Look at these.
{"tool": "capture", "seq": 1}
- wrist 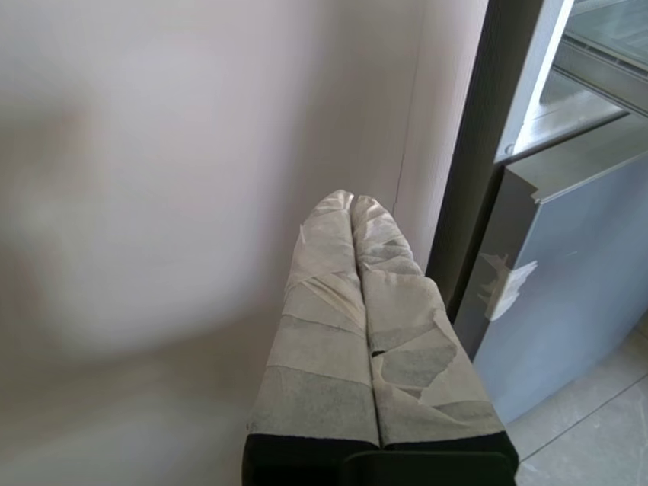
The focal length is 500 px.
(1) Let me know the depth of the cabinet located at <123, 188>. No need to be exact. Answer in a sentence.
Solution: The z-distance from the camera to the cabinet located at <123, 188> is 29 centimetres.
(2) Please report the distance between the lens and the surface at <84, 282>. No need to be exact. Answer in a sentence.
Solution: In camera coordinates, the surface at <84, 282> has a depth of 31 centimetres.
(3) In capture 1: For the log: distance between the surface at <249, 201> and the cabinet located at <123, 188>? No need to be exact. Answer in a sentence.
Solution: The direct distance between the surface at <249, 201> and the cabinet located at <123, 188> works out to 10 centimetres.
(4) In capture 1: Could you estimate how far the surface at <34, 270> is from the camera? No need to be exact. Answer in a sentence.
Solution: The distance from the camera to the surface at <34, 270> is 28 centimetres.
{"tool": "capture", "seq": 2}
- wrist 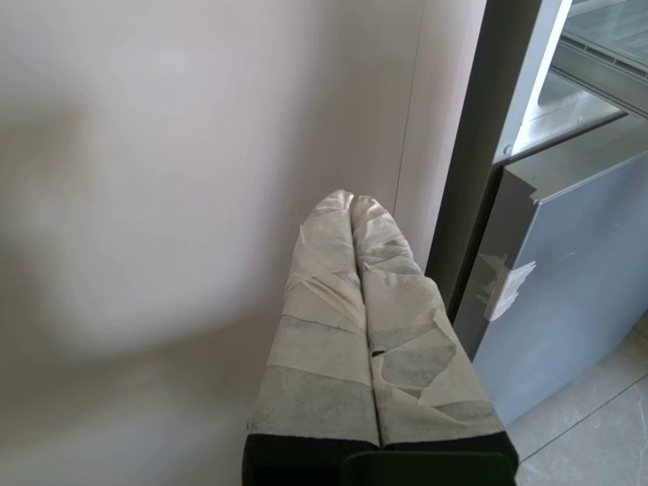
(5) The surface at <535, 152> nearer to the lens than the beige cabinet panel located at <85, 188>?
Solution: no
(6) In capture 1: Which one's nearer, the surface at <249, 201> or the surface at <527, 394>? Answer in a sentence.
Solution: Of the surface at <249, 201> and the surface at <527, 394>, the shallower in depth is the surface at <249, 201>.
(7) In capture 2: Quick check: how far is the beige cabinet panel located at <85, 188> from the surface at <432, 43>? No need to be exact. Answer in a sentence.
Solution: The segment joining the beige cabinet panel located at <85, 188> and the surface at <432, 43> has a length of 27 centimetres.
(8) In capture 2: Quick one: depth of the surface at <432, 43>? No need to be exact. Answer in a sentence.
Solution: The surface at <432, 43> has a depth from the camera of 38 centimetres.
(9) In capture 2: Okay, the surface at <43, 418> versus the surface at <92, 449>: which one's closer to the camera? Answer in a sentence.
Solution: Of the surface at <43, 418> and the surface at <92, 449>, the shallower in depth is the surface at <43, 418>.
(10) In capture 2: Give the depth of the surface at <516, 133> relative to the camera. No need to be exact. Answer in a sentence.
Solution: Looking through the camera, the surface at <516, 133> is about 49 centimetres away.
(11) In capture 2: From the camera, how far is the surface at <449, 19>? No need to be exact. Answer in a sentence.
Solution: The picture puts the surface at <449, 19> at a depth of 37 centimetres.
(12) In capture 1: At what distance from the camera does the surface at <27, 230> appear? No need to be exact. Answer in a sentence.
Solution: Along the camera's viewing axis, the surface at <27, 230> is 26 centimetres out.
